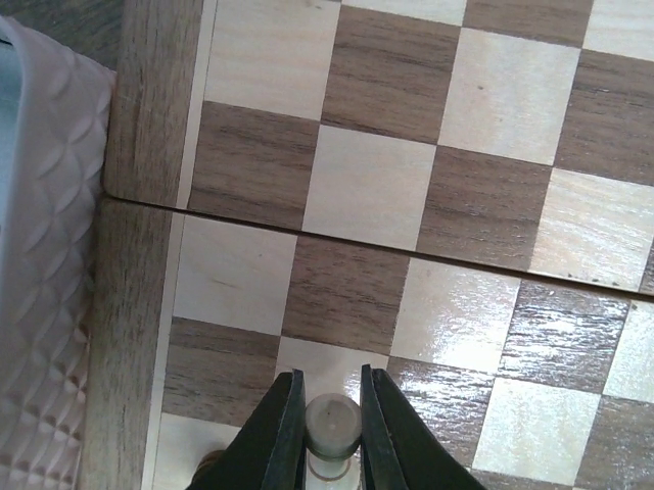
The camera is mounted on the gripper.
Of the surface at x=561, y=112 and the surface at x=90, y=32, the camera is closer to the surface at x=561, y=112.
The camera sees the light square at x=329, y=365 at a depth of 11.2cm.
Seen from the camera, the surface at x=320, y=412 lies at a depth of 7.6cm.
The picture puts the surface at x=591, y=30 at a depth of 9.9cm.
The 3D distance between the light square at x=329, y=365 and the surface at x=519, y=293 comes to 5.6cm.
